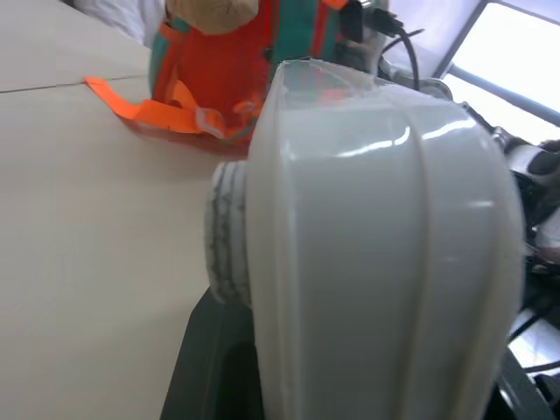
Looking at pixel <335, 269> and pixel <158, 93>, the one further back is pixel <158, 93>.
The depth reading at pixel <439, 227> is 0.052 m.
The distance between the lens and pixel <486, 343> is 0.056 m.
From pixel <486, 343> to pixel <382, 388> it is 0.018 m.
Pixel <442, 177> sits 0.053 m from the camera.
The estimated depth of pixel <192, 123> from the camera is 0.329 m.
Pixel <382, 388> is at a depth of 0.057 m.
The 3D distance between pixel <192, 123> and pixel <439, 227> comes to 0.309 m.
